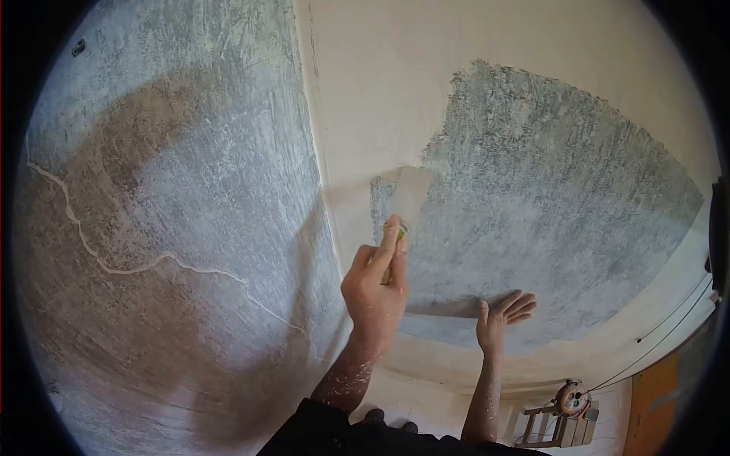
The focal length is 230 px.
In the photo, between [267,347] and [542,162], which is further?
[267,347]

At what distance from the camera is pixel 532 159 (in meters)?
0.217

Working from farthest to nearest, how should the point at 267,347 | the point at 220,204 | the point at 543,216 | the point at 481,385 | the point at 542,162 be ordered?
the point at 481,385 → the point at 267,347 → the point at 543,216 → the point at 542,162 → the point at 220,204

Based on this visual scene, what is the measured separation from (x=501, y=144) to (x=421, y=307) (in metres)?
0.429

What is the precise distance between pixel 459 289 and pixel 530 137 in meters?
0.325

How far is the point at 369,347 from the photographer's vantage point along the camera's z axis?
27.1 centimetres

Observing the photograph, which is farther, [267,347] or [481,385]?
[481,385]

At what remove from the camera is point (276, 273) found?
1.007ft

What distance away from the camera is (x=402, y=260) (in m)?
0.275

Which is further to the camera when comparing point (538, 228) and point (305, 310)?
point (305, 310)

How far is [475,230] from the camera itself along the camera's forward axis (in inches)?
12.79

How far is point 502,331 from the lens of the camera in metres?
0.418

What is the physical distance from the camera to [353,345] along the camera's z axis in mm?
289

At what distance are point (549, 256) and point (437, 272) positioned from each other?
0.694 ft

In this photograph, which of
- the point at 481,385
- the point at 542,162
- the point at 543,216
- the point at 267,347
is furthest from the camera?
the point at 481,385

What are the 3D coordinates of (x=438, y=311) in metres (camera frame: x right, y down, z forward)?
(0.169, 0.185, 0.540)

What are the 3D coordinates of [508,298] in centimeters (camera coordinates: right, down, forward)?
(27.7, 12.3, 39.8)

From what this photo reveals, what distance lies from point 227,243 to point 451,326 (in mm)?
577

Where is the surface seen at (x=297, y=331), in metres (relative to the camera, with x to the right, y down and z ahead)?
(-0.137, 0.178, 0.400)

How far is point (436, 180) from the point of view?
29.2 cm

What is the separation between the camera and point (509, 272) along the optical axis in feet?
1.159

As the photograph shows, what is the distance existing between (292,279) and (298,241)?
6.2 cm

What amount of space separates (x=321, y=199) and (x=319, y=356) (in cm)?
39.9
